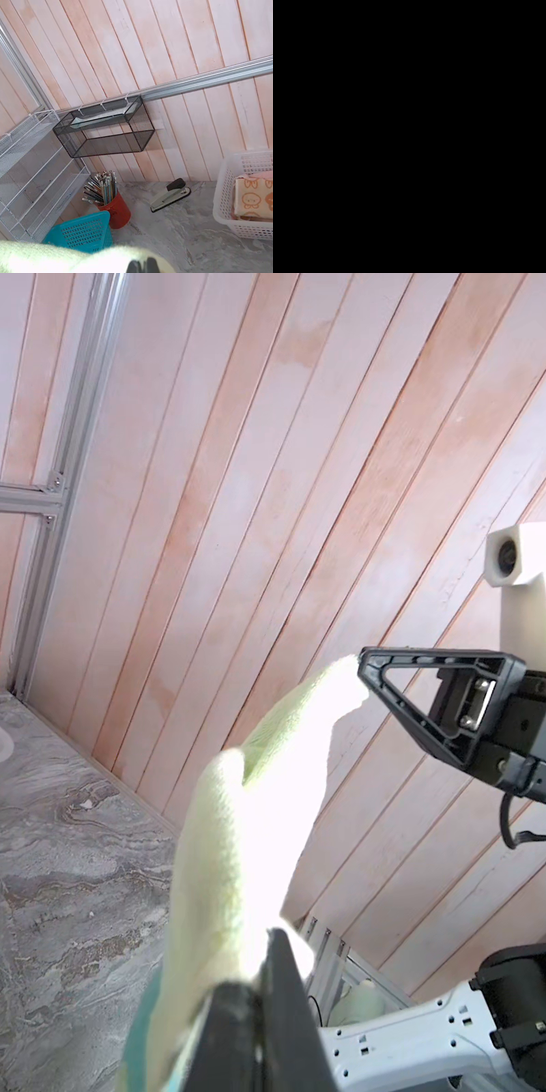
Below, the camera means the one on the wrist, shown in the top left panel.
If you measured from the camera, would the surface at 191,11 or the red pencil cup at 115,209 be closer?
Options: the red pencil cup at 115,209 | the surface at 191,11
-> the surface at 191,11
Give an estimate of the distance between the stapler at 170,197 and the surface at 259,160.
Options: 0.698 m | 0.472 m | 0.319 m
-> 0.319 m
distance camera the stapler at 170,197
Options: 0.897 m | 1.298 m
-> 0.897 m
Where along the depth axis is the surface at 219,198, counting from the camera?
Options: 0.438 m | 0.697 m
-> 0.697 m
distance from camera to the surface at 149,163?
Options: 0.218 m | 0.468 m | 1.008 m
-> 1.008 m
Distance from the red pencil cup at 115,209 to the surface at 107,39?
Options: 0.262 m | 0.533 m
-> 0.533 m
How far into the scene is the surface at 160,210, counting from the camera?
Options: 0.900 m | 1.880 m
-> 0.900 m
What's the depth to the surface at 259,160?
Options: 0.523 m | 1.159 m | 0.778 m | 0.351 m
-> 0.778 m
